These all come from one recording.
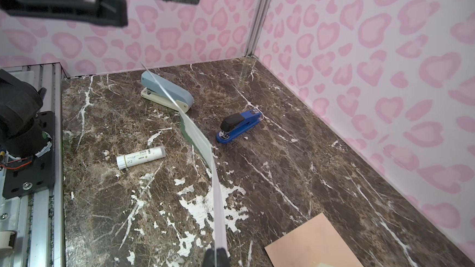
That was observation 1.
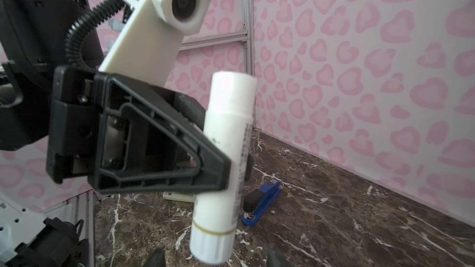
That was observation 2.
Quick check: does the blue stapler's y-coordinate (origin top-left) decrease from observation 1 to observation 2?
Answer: no
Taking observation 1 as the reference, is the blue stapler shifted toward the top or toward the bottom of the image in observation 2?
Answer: toward the bottom
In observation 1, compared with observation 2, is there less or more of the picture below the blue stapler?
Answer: more
